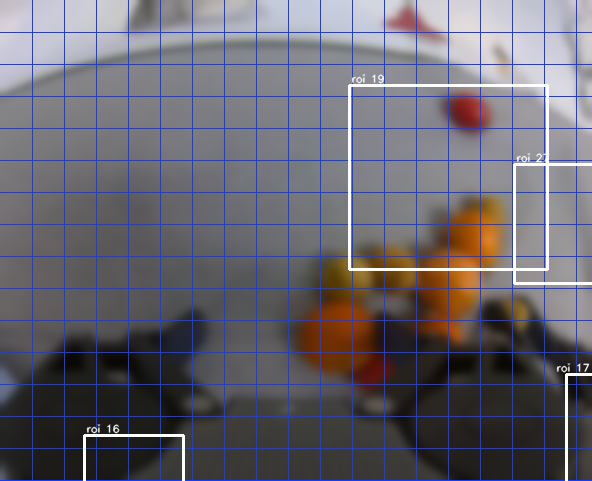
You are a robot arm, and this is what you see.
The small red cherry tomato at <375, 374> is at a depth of 5.4 in.
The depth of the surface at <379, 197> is 7.1 in.
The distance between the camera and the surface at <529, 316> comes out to 6.5 in.
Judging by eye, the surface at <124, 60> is 6.9 in from the camera.
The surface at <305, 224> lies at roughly 6.6 in from the camera.
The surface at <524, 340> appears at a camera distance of 5.5 in.
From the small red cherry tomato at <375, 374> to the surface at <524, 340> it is 4.0 in.
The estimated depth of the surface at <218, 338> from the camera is 5.8 in.
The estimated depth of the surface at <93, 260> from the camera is 5.7 in.
